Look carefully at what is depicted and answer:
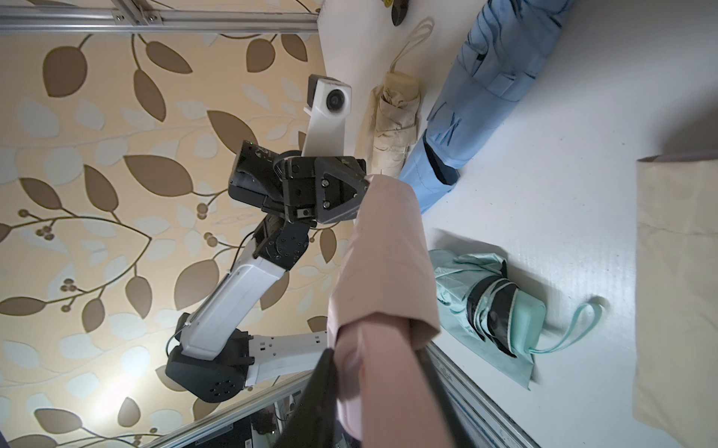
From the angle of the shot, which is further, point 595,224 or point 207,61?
point 207,61

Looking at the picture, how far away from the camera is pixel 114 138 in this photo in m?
0.613

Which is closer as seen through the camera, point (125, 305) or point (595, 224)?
point (595, 224)

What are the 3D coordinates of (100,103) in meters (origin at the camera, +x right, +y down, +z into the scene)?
(-0.628, -0.255, 0.595)

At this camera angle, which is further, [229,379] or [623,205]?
[229,379]

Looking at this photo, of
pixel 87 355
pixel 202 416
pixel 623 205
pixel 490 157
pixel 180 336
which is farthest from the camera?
pixel 202 416

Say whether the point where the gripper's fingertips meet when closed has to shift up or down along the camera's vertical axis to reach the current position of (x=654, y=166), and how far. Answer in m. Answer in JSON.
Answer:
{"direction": "up", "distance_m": 0.077}

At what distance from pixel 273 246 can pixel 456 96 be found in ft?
0.940

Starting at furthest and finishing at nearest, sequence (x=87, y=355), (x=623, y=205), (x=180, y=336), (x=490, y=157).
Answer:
(x=87, y=355) → (x=180, y=336) → (x=490, y=157) → (x=623, y=205)

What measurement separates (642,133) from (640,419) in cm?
18.7

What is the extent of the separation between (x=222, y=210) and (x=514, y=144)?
737mm

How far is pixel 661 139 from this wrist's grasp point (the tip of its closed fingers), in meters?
0.209

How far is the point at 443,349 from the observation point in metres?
0.448

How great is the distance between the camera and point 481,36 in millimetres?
208

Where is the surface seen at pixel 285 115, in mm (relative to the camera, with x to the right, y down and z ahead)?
(-237, -290, 748)

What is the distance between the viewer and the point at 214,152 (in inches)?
27.39

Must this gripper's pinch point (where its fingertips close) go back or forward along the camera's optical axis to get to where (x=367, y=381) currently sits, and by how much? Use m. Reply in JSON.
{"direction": "back", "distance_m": 0.024}

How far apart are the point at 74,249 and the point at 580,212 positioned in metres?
0.980

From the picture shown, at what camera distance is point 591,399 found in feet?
0.744

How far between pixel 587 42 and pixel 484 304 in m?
0.219

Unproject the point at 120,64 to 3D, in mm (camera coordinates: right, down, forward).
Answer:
(-584, -345, 598)

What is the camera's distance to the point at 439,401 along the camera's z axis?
6.5 cm

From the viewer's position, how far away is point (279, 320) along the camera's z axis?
83.7 centimetres

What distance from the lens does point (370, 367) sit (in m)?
0.074

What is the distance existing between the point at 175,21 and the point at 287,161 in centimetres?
63.0

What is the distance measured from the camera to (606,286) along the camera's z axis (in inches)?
7.64

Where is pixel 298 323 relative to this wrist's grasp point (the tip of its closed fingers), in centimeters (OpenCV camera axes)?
(-22.8, 28.2, 76.8)
